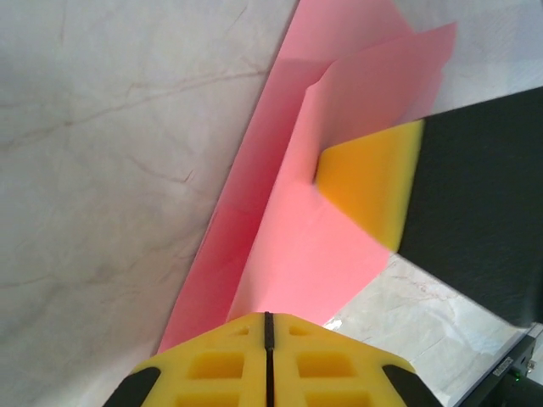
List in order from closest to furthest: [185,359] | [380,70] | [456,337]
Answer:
[185,359] → [380,70] → [456,337]

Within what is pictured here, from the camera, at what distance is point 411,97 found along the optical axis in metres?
0.15

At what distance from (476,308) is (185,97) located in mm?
292

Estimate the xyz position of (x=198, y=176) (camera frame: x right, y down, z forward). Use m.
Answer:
(-0.019, -0.008, 0.094)

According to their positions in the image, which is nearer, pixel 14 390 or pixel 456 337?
pixel 14 390

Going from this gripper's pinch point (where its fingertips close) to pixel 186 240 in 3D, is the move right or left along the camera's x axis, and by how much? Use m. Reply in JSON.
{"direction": "left", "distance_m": 0.024}

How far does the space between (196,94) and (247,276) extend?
0.168 feet

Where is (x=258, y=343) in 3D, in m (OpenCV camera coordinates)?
(-0.002, 0.030, 0.071)

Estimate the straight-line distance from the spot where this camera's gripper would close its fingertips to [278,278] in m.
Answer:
0.02

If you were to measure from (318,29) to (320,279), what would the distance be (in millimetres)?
93

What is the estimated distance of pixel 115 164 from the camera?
0.08 metres

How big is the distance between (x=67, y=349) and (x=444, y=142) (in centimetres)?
10.6

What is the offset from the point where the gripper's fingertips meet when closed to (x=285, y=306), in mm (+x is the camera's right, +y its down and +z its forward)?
(6, 1, 25)

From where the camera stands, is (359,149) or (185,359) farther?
(359,149)

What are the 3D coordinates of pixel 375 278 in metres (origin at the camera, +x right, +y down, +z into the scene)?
(0.054, 0.037, 0.165)

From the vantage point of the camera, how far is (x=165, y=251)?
3.66 inches

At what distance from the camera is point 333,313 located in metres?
0.15

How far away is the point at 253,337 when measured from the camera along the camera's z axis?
0.07 metres

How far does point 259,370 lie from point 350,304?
4.10 inches

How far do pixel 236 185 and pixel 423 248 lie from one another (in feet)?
0.18

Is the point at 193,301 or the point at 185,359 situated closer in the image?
the point at 185,359

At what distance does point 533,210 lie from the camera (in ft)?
0.24

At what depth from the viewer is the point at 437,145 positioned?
0.08m

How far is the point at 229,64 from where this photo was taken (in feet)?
0.30

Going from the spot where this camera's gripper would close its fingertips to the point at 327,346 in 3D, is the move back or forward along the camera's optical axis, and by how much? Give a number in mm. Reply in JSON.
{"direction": "back", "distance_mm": 22}

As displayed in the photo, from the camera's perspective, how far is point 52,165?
7.2cm

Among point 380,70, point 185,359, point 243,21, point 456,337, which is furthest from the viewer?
point 456,337
